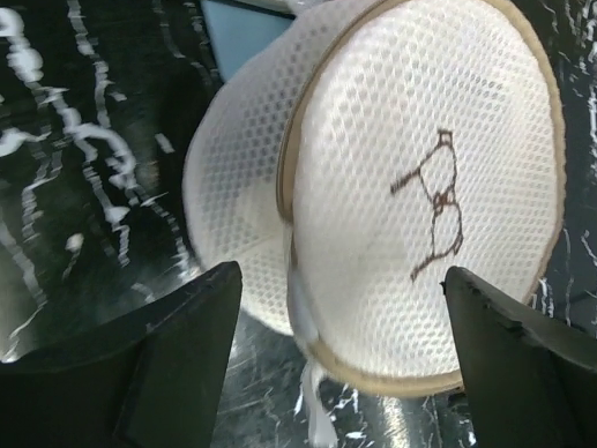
Operator: how far left or right do the fingers have to go to be in line with the laundry bag at 431,177
Reply in plain English.
Robot: For the laundry bag at 431,177: 0.032 m right.
Operator: How far past the fingertips, in the pointing direction, is the laundry bag at 431,177? Reply in plain English.
Robot: About 0.038 m, forward only.
